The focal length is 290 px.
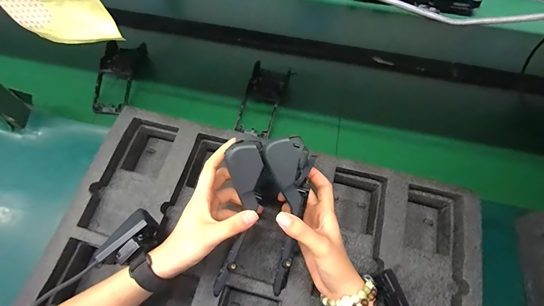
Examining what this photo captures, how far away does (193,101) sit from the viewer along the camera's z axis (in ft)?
2.130

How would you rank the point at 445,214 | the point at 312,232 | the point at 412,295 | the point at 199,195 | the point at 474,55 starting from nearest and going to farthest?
the point at 312,232 < the point at 199,195 < the point at 412,295 < the point at 445,214 < the point at 474,55

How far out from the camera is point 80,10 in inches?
13.03

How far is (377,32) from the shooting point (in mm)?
1071

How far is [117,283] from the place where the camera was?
0.336 m

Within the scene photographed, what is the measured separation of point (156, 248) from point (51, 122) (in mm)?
431

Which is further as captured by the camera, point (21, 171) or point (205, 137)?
point (21, 171)

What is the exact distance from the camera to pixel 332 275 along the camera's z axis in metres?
0.315

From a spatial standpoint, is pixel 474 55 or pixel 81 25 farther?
pixel 474 55

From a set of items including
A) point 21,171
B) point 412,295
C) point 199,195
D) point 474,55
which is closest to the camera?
point 199,195

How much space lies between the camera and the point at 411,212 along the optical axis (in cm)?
50.0

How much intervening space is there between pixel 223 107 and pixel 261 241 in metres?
0.320

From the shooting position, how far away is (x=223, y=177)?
1.251 ft

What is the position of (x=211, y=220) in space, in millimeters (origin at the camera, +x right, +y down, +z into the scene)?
(-68, 76, 329)

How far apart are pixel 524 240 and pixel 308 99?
17.63 inches

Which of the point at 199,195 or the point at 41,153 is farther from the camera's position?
the point at 41,153

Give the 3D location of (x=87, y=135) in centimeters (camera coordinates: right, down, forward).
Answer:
(-36.4, -3.5, 57.2)

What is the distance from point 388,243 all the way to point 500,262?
0.235 meters

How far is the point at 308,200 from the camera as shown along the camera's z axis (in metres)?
0.378

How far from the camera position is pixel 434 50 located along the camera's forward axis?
1094mm

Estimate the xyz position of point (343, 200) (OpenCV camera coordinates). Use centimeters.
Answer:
(12.4, 8.2, 50.8)

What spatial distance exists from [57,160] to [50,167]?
19 millimetres

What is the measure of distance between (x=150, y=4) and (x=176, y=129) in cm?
59.0
